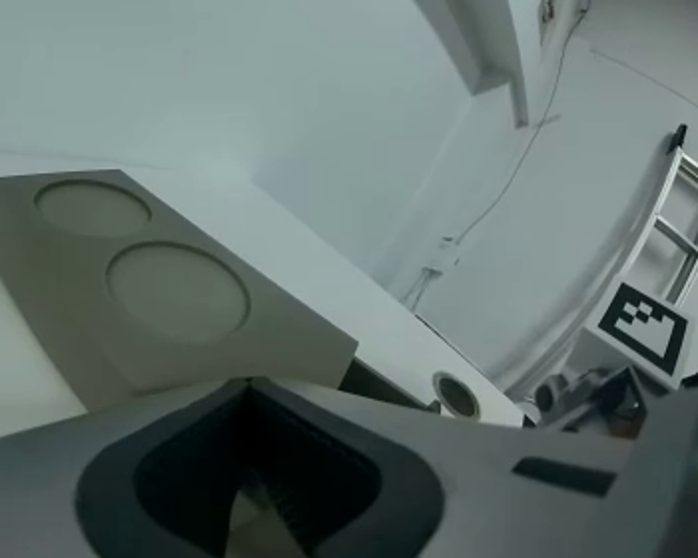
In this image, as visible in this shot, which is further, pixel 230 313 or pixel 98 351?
pixel 230 313

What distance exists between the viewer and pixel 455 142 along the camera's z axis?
132.6 cm

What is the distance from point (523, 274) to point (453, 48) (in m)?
1.511

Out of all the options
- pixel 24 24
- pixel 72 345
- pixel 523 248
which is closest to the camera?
pixel 72 345

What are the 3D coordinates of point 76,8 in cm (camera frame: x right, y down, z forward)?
(-29.1, -31.9, 16.6)

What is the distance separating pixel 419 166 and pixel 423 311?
1219 millimetres

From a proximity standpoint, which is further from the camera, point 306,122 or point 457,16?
point 457,16

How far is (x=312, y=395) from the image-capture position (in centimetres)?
9.8

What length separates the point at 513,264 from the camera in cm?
196.9

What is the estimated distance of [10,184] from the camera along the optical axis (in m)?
0.107

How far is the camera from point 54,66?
0.188 metres

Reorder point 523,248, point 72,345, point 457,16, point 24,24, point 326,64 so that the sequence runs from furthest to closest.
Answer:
point 523,248 > point 457,16 > point 326,64 > point 24,24 > point 72,345

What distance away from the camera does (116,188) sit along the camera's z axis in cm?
17.7

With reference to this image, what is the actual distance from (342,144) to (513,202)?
1.557 meters

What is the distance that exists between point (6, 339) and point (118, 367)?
100mm

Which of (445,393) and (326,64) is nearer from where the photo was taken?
(445,393)

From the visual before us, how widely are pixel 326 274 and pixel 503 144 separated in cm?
188.1

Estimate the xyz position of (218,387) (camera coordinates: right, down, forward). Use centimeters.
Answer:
(-4.2, 3.9, 9.5)

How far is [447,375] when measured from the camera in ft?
1.167

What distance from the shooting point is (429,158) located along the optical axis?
1.217 m

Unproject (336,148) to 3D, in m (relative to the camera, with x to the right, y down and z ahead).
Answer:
(-0.020, -0.324, 0.721)

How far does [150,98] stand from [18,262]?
0.346 metres

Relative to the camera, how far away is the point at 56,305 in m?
0.102
